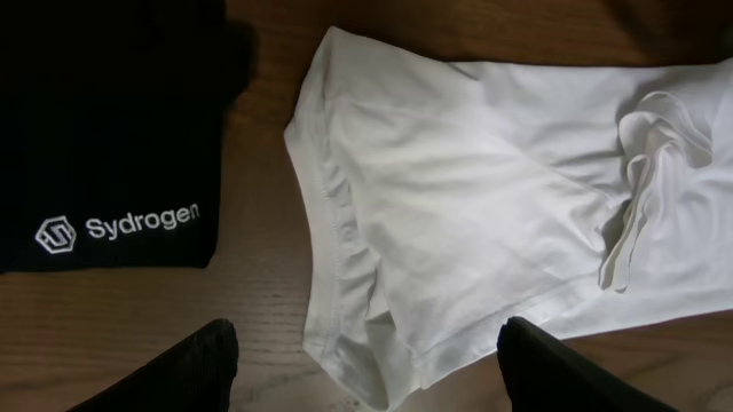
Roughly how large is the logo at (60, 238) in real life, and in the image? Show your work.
Actual size ≈ 2.2 cm
Edges: (43, 221), (72, 250)
Apparent size = sqrt((72 - 43)^2 + (250 - 221)^2) = 41 px
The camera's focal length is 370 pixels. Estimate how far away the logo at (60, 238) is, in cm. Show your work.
Distance from the camera = focal length * actual size / apparent size = 370 * 2.2 / 41 = 19.9 cm
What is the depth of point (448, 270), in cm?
28.4
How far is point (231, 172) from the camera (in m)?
0.264
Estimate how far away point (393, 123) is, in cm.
27.4
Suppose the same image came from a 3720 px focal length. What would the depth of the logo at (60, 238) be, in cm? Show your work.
Distance from the camera = focal length * actual size / apparent size = 3720 * 2.2 / 41 = 199.6 cm
